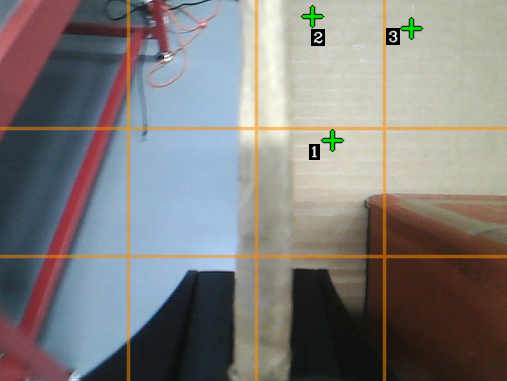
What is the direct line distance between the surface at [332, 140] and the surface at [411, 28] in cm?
7.9
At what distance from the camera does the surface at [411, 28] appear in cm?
25.7
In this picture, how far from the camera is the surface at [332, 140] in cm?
26.1
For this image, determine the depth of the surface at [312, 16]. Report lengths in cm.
25.5
